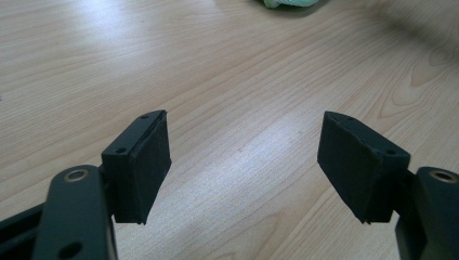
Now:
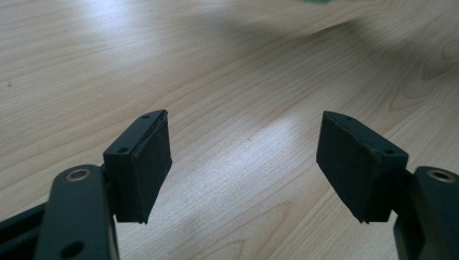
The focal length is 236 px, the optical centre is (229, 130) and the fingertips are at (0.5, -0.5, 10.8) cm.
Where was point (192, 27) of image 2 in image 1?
[184, 37]
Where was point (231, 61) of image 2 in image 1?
[222, 71]
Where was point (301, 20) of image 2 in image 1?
[291, 28]
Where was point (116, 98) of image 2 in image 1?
[107, 110]
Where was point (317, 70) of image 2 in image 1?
[308, 79]
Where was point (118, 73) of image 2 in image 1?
[110, 85]
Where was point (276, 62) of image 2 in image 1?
[267, 71]
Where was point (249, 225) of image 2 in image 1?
[239, 238]
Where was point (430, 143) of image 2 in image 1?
[418, 151]
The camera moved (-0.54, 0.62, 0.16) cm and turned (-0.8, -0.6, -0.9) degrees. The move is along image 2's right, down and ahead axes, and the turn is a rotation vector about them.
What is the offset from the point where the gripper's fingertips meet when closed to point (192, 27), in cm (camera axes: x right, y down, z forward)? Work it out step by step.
Match in image 1: (184, 37)
Lens distortion: small
Corrected for the turn = (184, 37) rotated by (0.8, 0.6, 0.9) degrees = (188, 33)
Shift in y = 33 - 27 = 6 px, too small to triangulate
Depth by eye ≈ 25.9 cm
Right of the camera = (x - centre x) * depth / focal length = (192 - 229) * 25.9 / 236 = -4.1 cm
Down from the camera = (y - centre y) * depth / focal length = (27 - 130) * 25.9 / 236 = -11.3 cm
Offset = (right, down, depth) - fingertips = (-4.1, -11.3, 25.9) - (0.5, -0.5, 10.8) = (-4.6, -10.8, 15.1) cm
Between the fingers? no
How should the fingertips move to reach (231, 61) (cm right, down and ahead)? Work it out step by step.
Match in image 1: (222, 71)
Lens distortion: small
Corrected for the turn = (222, 71) rotated by (0.8, 0.6, 0.9) degrees = (225, 67)
Shift in x = 225 - 231 = -6 px, too small to triangulate
Depth by eye ≈ 23.3 cm
Right of the camera = (x - centre x) * depth / focal length = (231 - 229) * 23.3 / 236 = 0.2 cm
Down from the camera = (y - centre y) * depth / focal length = (61 - 130) * 23.3 / 236 = -6.8 cm
Offset = (right, down, depth) - fingertips = (0.2, -6.8, 23.3) - (0.5, -0.5, 10.8) = (-0.3, -6.3, 12.5) cm
Between the fingers? no
